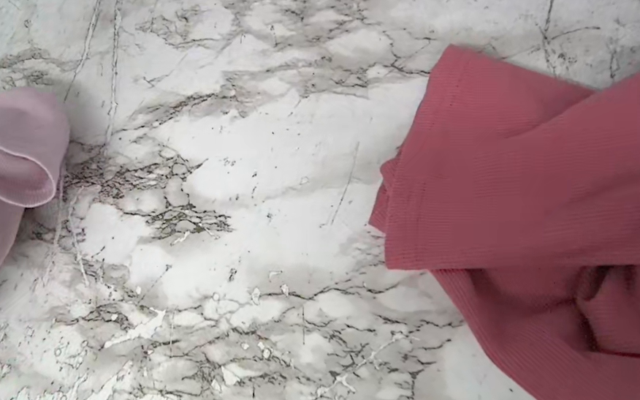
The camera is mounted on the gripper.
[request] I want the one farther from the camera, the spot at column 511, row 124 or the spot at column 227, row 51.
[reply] The spot at column 227, row 51
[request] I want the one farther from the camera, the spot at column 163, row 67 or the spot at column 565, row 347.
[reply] The spot at column 163, row 67
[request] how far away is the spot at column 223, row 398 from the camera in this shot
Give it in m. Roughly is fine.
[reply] 0.28 m
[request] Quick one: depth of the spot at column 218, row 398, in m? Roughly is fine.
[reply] 0.28 m
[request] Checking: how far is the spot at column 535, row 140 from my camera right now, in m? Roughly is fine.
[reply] 0.25 m
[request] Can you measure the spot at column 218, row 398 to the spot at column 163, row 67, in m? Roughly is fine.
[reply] 0.25 m
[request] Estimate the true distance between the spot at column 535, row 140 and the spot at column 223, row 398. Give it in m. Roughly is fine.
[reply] 0.21 m
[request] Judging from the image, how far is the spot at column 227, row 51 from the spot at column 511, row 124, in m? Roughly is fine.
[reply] 0.21 m
